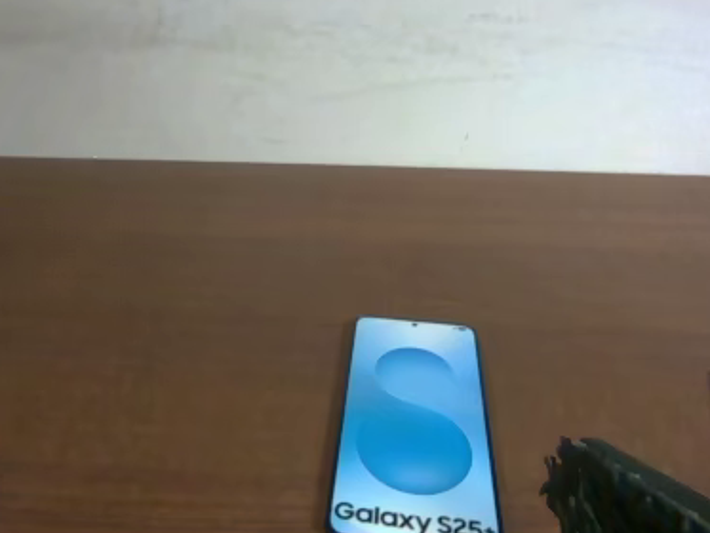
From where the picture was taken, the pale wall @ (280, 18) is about 55.0 centimeters away.
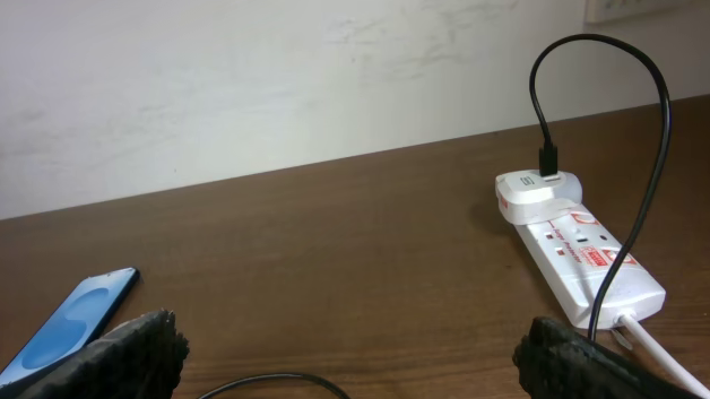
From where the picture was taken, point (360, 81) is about 57.5 centimeters away.
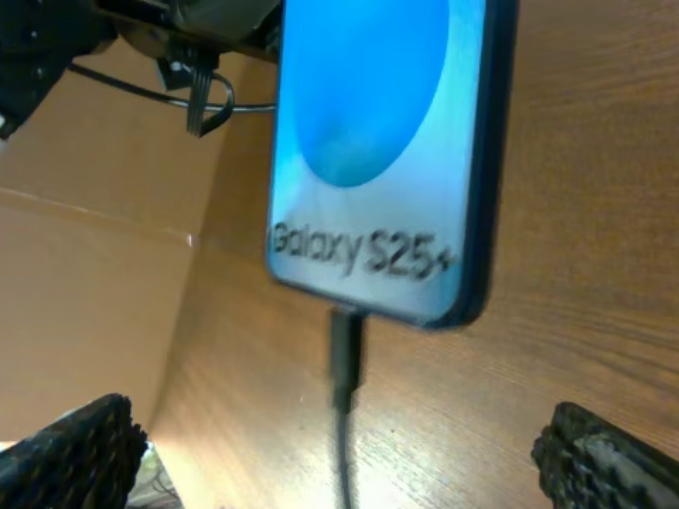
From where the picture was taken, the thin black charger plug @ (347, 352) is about 11.6 centimeters away.
